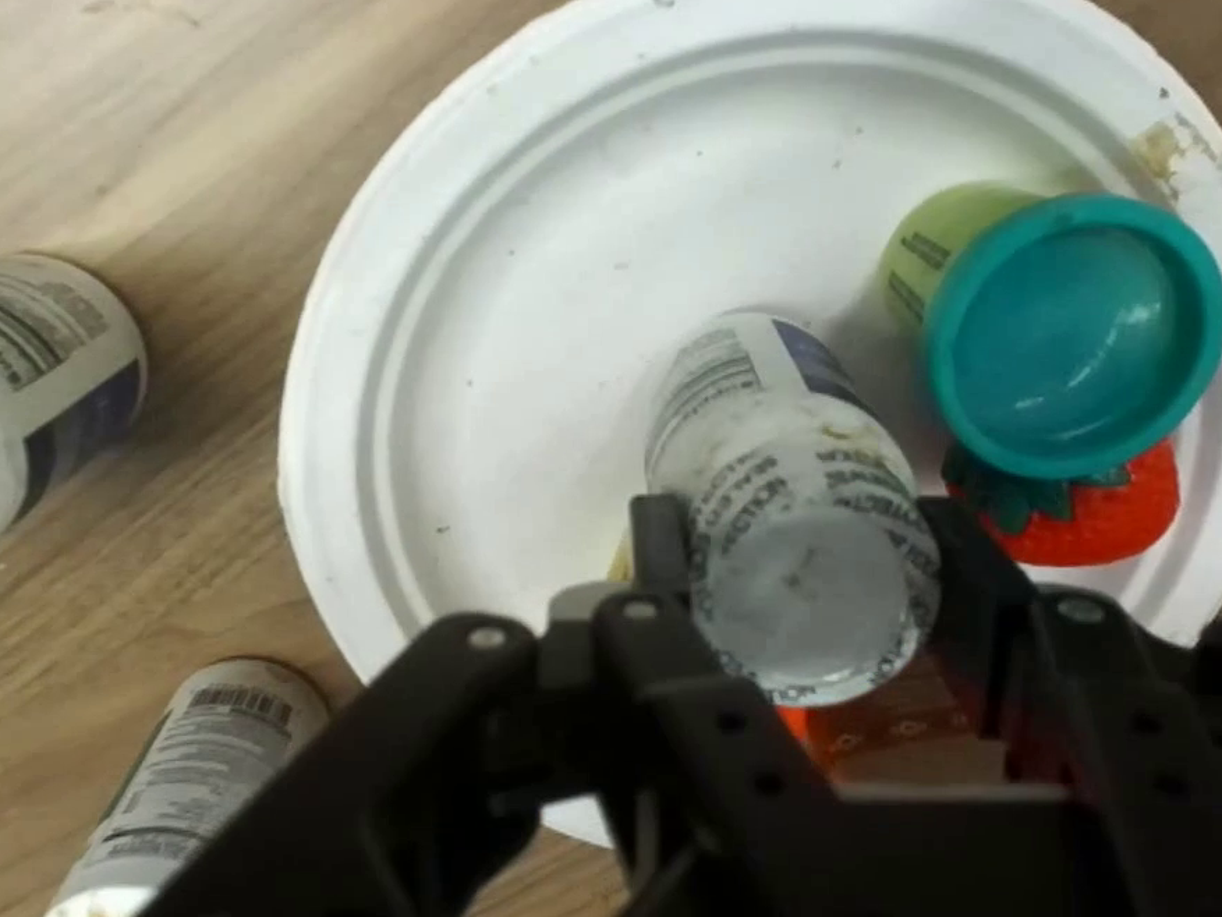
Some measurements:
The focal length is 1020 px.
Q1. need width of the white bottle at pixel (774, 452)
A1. That'd be about 3.7 centimetres.

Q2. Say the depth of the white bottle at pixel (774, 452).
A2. About 15.6 centimetres from the camera.

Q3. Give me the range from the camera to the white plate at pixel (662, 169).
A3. 21.5 centimetres.

